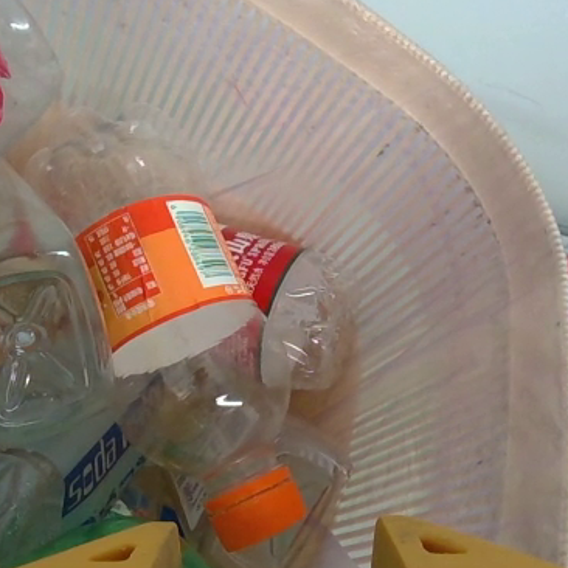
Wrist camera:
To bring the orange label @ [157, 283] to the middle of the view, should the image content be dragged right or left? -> right
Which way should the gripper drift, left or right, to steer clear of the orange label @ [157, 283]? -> right
